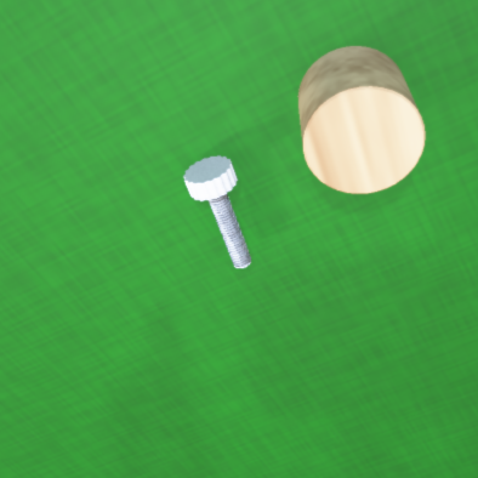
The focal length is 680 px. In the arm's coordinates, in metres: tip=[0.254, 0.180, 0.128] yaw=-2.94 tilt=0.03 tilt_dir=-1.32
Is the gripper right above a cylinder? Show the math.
Cylinder: at (359, 120)
Spot straight below the gripper: (260, 38)
Offset right in the image ≈ 0.023 m
Offset up in the image ≈ -0.011 m
Image right, in the arm's axes = (cos(yaw), sin(yaw)) = (cos(-2.94), sin(-2.94)) = (-0.980, -0.200)
Image up, in the arm's axes = (-sin(yaw), cos(yaw)) = (0.200, -0.980)
Move = offset right · image right + offset up · image up = 0.023 · (-0.980, -0.200) + (-0.011) · (0.200, -0.980) = (-0.025, 0.006) m
New position = tip + move = (0.254, 0.180) + (-0.025, 0.006) = (0.229, 0.186) m
Length of the move = √((-0.025)² + 0.006²) = 0.026 m
Lined up (within 0.02 m)? 0.026 ≥ 0.02, so no
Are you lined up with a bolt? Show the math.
Bolt: at (214, 188)
Spot straight below the gripper: (260, 38)
Offset right in the image ≈ -0.013 m
Offset up in the image ≈ -0.039 m
Image right, in the arm's axes = (cos(yaw), sin(yaw)) = (cos(-2.94), sin(-2.94)) = (-0.980, -0.200)
Image up, in the arm's axes = (-sin(yaw), cos(yaw)) = (0.200, -0.980)
Move = offset right · image right + offset up · image up = -0.013 · (-0.980, -0.200) + (-0.039) · (0.200, -0.980) = (0.005, 0.041) m
New position = tip + move = (0.254, 0.180) + (0.005, 0.041) = (0.259, 0.221) m
Length of the move = √(0.005² + 0.041²) = 0.041 m
Lined up (within 0.02 m)? 0.041 ≥ 0.02, so no
